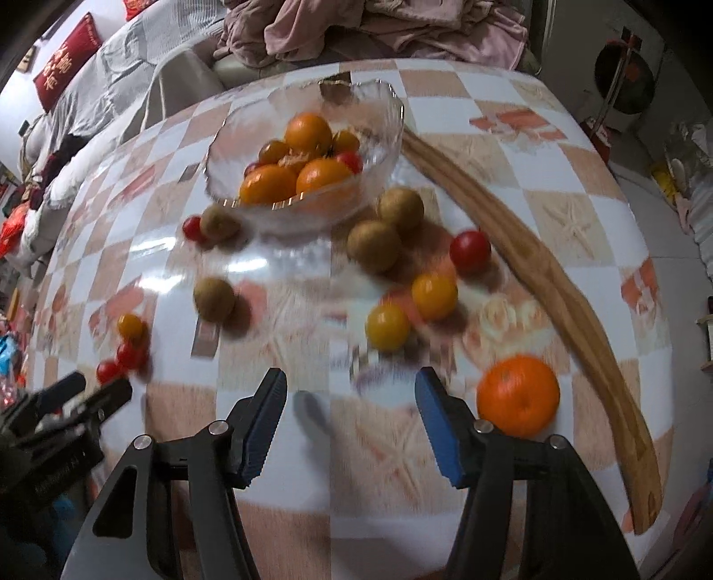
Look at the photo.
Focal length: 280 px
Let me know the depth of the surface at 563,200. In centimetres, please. Roughly 14.3 centimetres
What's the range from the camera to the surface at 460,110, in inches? Roughly 7.4 inches
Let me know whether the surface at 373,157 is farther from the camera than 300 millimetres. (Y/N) N
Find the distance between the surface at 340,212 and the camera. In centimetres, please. Roughly 13.6 centimetres
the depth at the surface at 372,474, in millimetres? Roughly 112 millimetres
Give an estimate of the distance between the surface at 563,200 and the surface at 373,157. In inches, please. Roughly 5.7 inches
